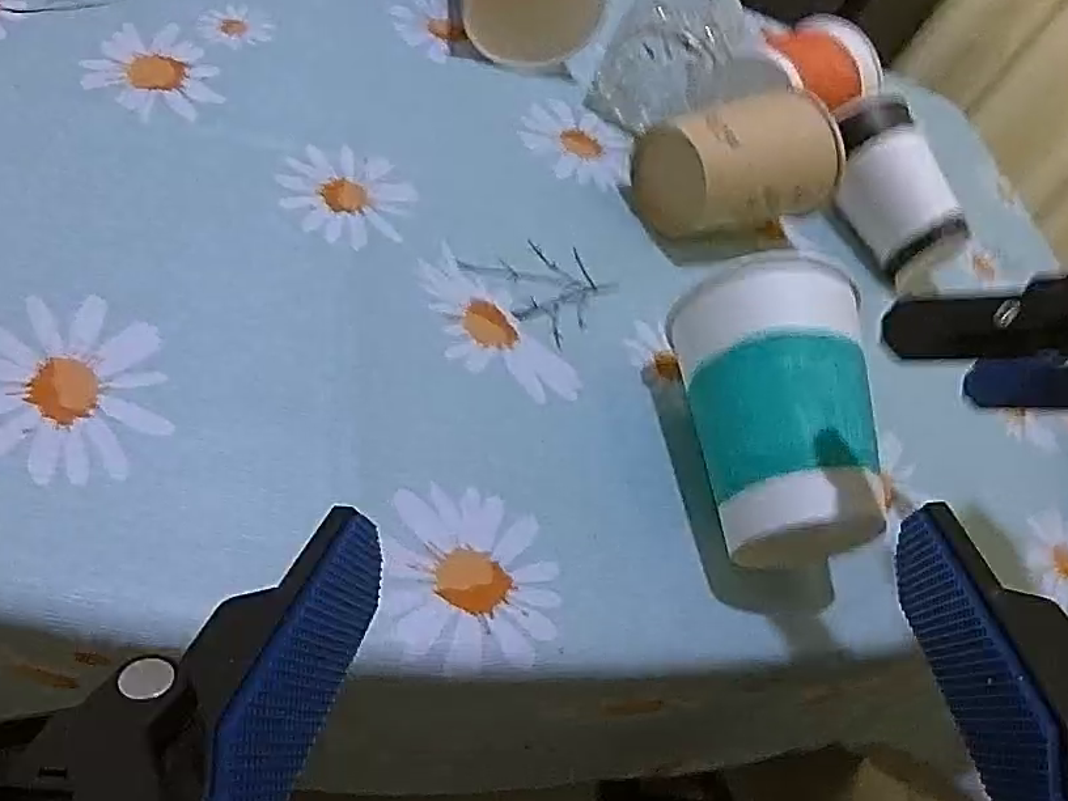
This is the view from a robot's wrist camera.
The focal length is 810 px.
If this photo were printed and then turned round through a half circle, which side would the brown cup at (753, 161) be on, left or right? left
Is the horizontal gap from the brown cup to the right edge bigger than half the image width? no
